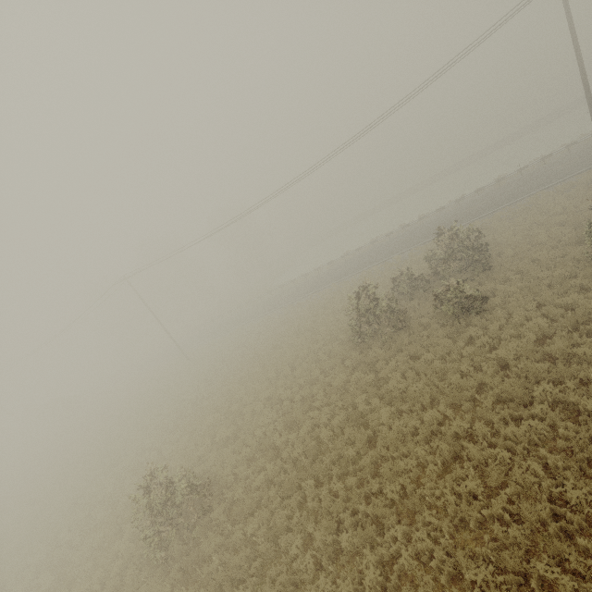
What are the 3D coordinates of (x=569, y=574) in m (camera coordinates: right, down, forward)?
(5.33, 5.44, 5.77)

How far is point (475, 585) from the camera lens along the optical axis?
6027 millimetres

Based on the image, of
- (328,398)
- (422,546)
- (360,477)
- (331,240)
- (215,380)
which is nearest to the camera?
(422,546)

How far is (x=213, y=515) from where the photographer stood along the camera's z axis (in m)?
11.5

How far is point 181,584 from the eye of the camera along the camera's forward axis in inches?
399

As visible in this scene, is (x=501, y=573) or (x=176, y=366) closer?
(x=501, y=573)

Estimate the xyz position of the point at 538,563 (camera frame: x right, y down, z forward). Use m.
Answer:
(4.93, 5.44, 6.01)

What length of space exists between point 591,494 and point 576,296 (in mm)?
7947

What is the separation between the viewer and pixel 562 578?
19.1 feet

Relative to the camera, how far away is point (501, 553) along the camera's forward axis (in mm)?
6250

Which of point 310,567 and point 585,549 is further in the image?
point 310,567

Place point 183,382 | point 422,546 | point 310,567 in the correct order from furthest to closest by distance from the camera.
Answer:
point 183,382 → point 310,567 → point 422,546

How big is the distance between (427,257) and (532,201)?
12.0 meters

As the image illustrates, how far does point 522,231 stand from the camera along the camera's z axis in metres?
19.1

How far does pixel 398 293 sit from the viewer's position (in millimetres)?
20625

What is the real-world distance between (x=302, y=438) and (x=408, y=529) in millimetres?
5888

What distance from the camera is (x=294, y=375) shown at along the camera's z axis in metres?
18.8

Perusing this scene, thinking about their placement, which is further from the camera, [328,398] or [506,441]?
[328,398]

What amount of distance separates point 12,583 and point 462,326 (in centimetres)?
2587

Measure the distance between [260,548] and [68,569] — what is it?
451 inches
